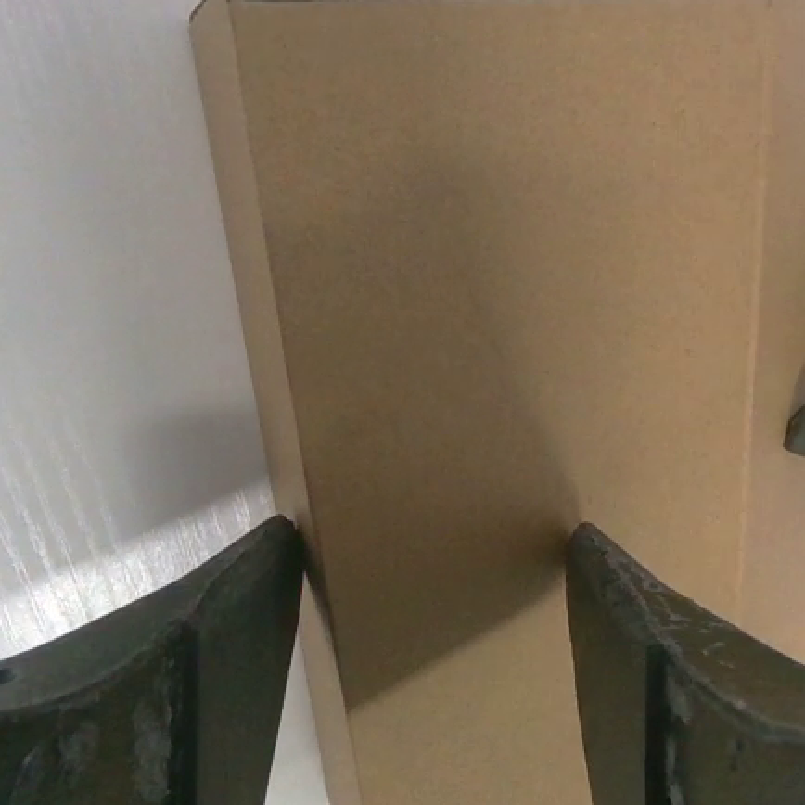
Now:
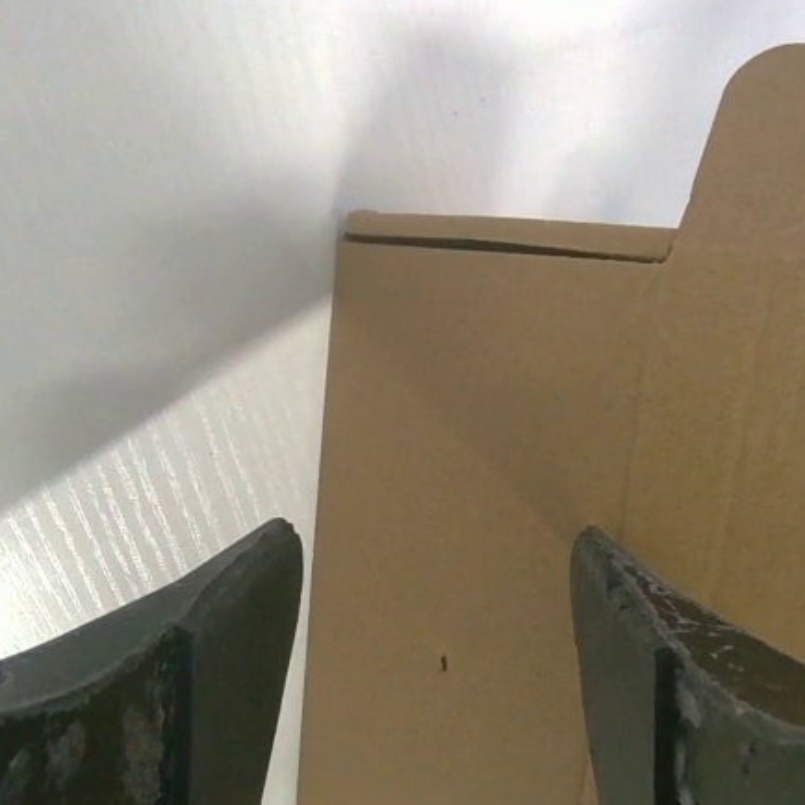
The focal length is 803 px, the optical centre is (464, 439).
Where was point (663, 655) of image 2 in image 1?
on the gripper
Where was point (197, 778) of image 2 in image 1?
on the gripper
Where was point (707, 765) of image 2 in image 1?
on the gripper
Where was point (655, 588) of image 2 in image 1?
on the gripper
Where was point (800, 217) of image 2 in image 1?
out of view
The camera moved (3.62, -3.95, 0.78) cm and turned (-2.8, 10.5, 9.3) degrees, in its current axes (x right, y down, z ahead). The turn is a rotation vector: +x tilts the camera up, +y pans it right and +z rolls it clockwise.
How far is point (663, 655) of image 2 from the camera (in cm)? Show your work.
Match in image 1: it moves with the camera, so can't triangulate
Estimated depth ≈ 8.5 cm
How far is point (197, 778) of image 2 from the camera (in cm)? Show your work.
Match in image 1: it moves with the camera, so can't triangulate
Estimated depth ≈ 9.2 cm
